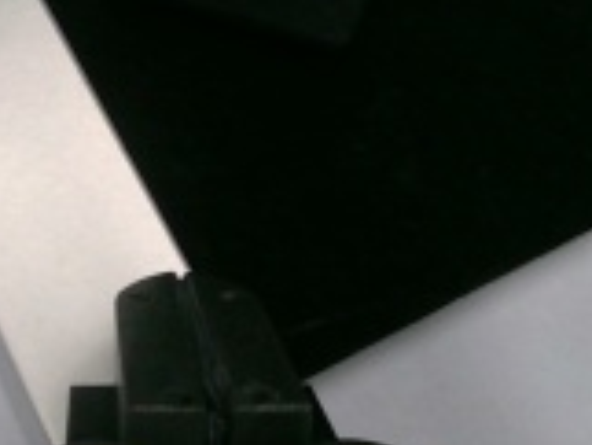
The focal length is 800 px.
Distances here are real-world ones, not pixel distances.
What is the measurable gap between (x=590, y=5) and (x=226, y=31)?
6.9 centimetres

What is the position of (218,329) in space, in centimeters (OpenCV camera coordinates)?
(-0.8, 1.1, 8.4)

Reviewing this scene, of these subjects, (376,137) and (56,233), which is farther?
(376,137)

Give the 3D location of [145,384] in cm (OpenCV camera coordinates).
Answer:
(-1.4, 1.5, 7.5)

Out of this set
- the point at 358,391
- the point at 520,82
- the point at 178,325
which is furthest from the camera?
the point at 520,82

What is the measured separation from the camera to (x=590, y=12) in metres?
0.152

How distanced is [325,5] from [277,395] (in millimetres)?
72

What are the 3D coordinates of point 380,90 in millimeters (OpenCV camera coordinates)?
(12, -20, 129)

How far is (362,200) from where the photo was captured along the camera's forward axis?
0.122 metres

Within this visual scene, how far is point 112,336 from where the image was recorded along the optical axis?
0.096 m

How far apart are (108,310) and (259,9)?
5.0cm

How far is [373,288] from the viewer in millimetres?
123

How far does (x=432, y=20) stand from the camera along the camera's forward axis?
13.5cm

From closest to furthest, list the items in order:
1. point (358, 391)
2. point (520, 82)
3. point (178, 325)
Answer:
point (178, 325), point (358, 391), point (520, 82)

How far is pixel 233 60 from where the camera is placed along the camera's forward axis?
11.6 centimetres

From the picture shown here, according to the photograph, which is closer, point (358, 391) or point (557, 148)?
point (358, 391)

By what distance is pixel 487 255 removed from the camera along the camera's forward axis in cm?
13.2

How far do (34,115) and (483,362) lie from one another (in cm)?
7.8

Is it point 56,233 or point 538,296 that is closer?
point 56,233

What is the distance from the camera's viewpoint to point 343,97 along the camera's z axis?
130mm

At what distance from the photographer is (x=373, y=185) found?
0.125 metres

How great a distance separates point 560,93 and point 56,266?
0.086 metres
